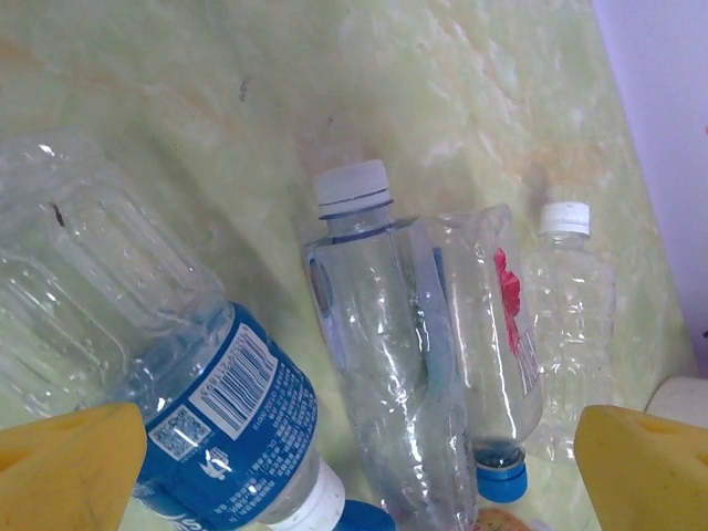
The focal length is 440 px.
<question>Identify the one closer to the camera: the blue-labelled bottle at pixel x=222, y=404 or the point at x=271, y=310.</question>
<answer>blue-labelled bottle at pixel x=222, y=404</answer>
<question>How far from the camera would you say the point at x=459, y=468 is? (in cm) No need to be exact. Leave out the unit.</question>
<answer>20</answer>
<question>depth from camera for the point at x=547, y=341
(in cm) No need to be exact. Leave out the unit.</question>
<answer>27</answer>
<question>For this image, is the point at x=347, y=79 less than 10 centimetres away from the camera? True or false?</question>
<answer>false</answer>
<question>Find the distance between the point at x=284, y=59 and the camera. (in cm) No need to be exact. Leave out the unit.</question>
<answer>20</answer>
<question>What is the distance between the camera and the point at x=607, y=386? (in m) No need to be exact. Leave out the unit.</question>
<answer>0.26</answer>
